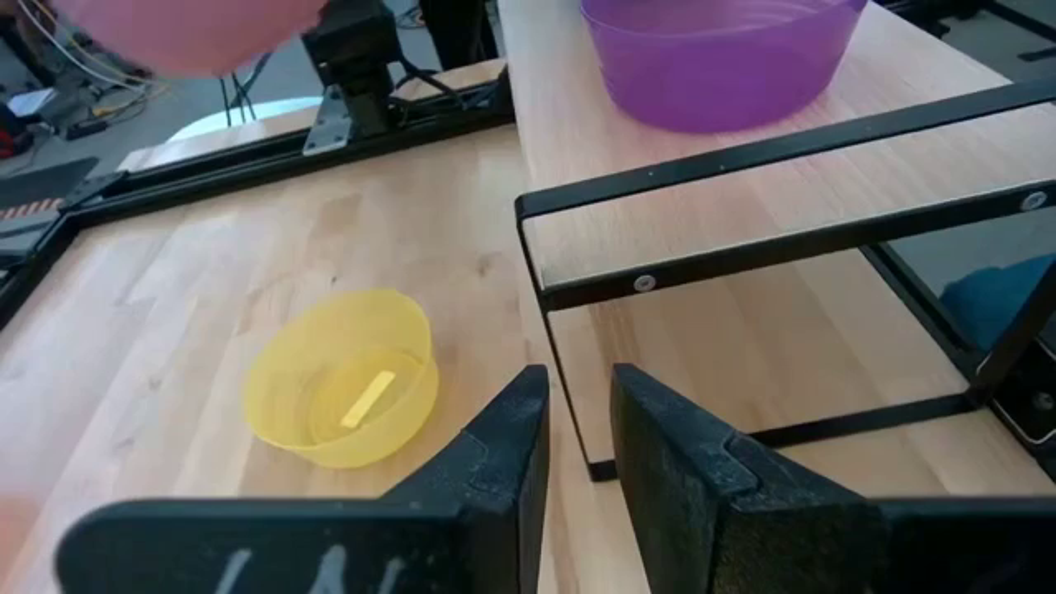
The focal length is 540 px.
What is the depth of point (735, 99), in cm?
21.1
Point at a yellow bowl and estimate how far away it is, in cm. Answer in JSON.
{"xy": [342, 381], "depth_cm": 36.4}
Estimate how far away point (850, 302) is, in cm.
33.0
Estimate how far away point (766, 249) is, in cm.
17.8
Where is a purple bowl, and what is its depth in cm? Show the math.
Pixel: (716, 65)
Endpoints: (601, 66), (835, 66)
Size in the image = 835 - 601 = 234 px
Actual size ≈ 9.4 cm
Distance = focal length · actual size / size in the image = 540 · 9.4 / 234 = 21.7 cm
